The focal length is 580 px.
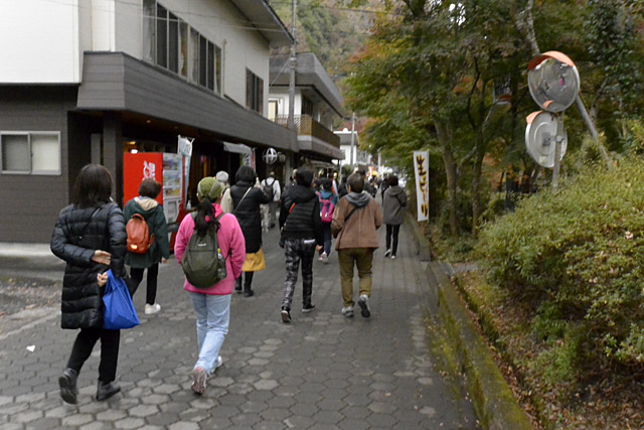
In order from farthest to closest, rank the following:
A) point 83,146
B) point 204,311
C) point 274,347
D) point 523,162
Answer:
point 83,146 > point 523,162 > point 274,347 > point 204,311

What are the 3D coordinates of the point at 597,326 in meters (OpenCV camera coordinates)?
(1.64, 0.67, 3.46)

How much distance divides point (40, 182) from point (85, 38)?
3289 millimetres

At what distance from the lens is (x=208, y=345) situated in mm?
4820

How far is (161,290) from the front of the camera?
8.91m

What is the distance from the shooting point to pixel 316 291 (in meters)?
9.08

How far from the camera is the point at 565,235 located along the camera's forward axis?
3797mm

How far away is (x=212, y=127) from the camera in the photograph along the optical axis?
1638cm

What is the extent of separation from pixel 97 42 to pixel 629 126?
995 cm

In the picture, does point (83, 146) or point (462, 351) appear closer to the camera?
point (462, 351)

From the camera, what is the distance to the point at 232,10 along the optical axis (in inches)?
776

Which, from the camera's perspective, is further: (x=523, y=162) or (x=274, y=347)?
(x=523, y=162)

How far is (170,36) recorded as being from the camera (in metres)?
14.6

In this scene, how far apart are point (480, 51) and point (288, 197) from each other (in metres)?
4.17

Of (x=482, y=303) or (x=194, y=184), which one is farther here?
(x=194, y=184)

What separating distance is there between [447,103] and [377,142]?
816cm

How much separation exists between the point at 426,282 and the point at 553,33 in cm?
465

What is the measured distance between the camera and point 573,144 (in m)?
10.3

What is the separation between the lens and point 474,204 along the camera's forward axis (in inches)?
459

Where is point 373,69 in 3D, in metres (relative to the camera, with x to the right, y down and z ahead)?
(0.94, -2.64, 10.55)

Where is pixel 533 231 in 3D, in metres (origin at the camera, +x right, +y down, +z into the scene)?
(1.64, 0.12, 4.49)

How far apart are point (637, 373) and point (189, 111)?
12911 millimetres

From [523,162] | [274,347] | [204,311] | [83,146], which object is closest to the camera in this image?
[204,311]
